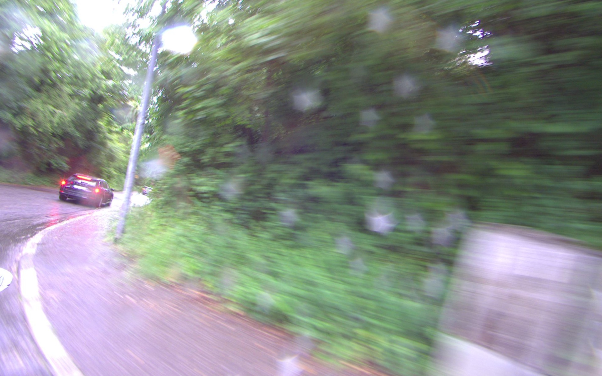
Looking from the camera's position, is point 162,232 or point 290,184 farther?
point 162,232

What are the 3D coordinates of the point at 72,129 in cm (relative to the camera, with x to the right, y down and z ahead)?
(-1656, -465, 2227)

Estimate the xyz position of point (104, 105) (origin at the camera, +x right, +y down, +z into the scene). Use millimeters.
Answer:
(-16200, -7169, 25308)

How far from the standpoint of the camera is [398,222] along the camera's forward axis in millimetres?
3348

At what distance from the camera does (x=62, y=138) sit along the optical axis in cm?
2400

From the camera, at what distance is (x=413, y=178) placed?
11.7ft

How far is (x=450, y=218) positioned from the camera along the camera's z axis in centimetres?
322

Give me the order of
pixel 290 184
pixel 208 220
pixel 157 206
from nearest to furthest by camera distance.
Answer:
pixel 290 184
pixel 208 220
pixel 157 206

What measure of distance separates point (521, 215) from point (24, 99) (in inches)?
840

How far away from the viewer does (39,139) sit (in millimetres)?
20747

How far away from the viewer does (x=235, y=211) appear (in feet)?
18.8

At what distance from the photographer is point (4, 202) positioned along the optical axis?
1087 cm

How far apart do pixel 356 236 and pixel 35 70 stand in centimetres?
1928

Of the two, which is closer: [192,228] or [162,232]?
[192,228]

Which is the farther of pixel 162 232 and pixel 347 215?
pixel 162 232

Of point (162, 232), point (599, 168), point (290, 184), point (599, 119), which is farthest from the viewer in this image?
point (162, 232)

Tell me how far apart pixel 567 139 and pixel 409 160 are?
58.7 inches

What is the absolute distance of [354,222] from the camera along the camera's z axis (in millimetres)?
4002

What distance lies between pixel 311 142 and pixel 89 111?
85.3ft

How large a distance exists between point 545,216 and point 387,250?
5.10 feet

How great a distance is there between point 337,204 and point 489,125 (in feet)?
6.38

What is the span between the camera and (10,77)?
48.7ft

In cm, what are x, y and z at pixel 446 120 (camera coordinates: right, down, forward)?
(157, -80, 336)
